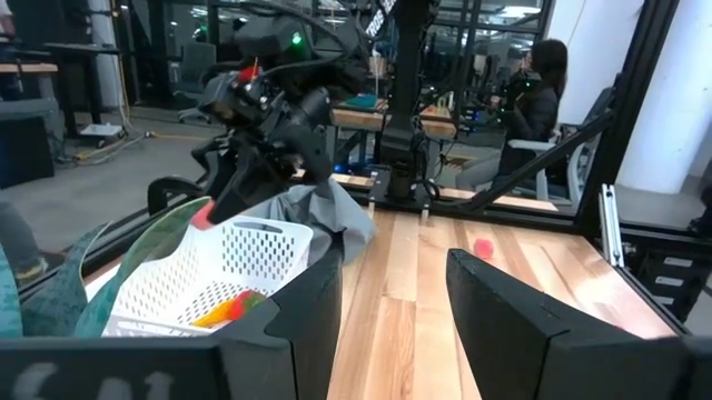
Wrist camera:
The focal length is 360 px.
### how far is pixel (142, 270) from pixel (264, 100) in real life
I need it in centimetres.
20.3 centimetres

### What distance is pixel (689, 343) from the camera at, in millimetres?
35 millimetres

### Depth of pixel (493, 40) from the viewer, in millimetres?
4234 millimetres

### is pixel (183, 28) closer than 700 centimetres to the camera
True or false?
True

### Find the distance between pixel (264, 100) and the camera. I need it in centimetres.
34.9 centimetres

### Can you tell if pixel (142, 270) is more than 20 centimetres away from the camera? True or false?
True

